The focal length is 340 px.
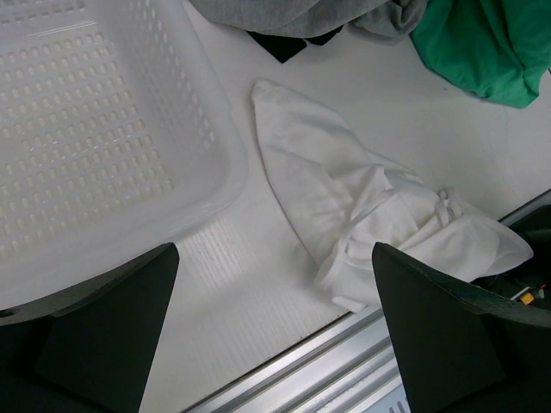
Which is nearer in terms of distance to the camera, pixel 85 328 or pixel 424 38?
pixel 85 328

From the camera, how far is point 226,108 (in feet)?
0.780

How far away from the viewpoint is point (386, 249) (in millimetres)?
137

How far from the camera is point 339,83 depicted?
1.292 feet

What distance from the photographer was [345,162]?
358mm

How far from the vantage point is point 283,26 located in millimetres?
349

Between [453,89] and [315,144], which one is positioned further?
[453,89]

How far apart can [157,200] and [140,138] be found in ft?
0.196

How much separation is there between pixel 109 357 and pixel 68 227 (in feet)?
0.773

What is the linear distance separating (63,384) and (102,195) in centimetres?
25.6

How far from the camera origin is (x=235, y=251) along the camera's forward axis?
1.072 feet

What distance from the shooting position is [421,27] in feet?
1.398

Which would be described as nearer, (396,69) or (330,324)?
(330,324)

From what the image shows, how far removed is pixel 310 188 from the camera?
350 millimetres

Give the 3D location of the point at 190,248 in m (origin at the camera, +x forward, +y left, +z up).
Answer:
(0.316, 0.081, -0.034)

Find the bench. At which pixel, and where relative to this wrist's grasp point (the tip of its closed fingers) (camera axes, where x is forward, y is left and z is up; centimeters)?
[413, 103], offset (27.1, -17.2, 15.3)

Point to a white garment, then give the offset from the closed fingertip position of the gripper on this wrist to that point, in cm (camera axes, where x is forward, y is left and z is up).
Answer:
[344, 198], offset (18.9, -6.9, 3.1)

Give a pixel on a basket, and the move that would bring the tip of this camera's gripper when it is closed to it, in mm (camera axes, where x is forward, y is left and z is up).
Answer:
(228, 172), offset (84, 32, 44)

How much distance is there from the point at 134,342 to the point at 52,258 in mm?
216

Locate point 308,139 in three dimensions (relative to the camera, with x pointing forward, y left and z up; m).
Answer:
(0.366, -0.033, 0.078)
